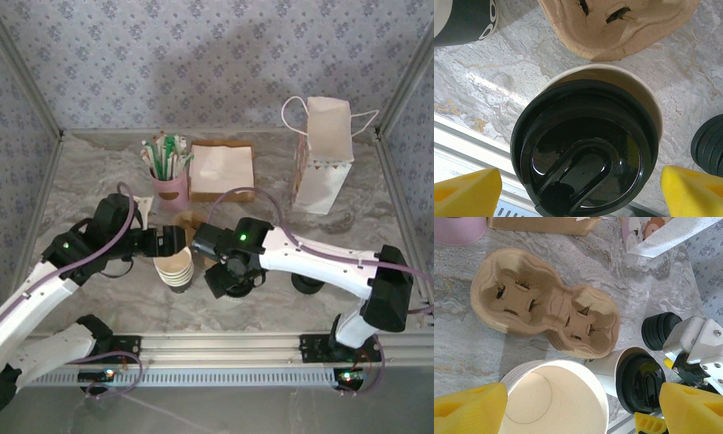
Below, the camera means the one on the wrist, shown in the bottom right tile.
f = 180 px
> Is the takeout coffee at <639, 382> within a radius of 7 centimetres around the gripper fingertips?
no
